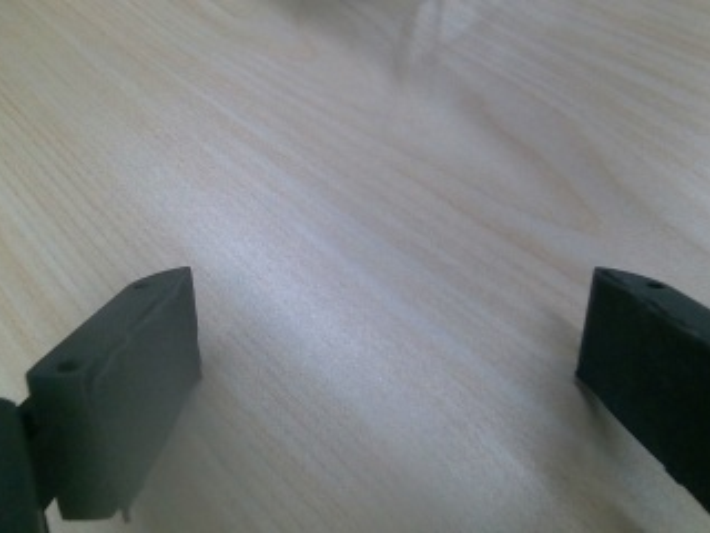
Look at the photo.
From the lens, the surface at <56, 136> is about 13.3 cm away.
The surface at <163, 485> and the surface at <393, 289> differ in depth, and the closer of them is the surface at <163, 485>.
Relative to the camera, the surface at <67, 185> sits at a depth of 12.5 cm.
The surface at <185, 378> appears at a camera distance of 9.1 cm.
